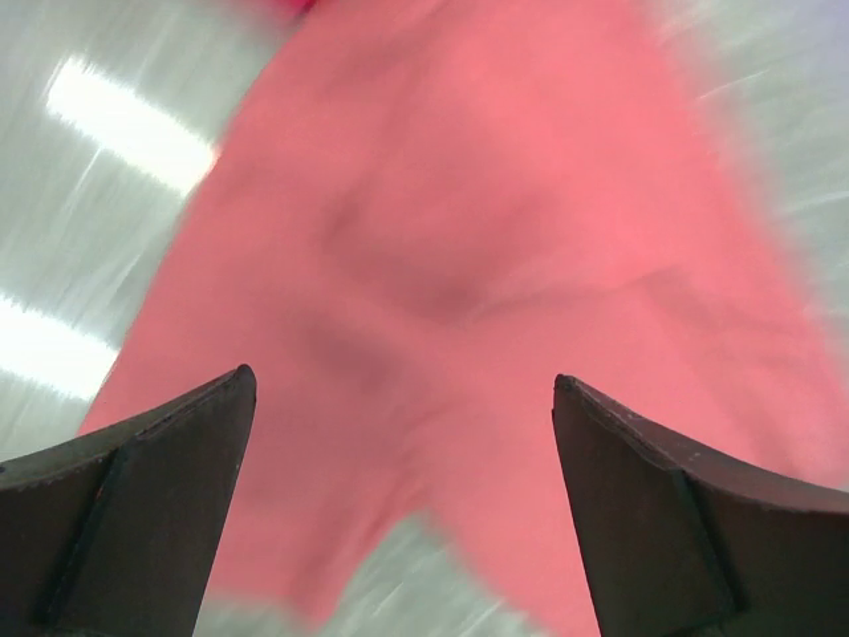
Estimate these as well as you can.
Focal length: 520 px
Query: Along the gripper's forward direction, how far do the fingertips have left to the red cloth located at (464, 202)? [inches]
Result: Around 7.3in
Query: Is the red cloth located at (464, 202) located at the right of the gripper, in this picture?
Result: Yep
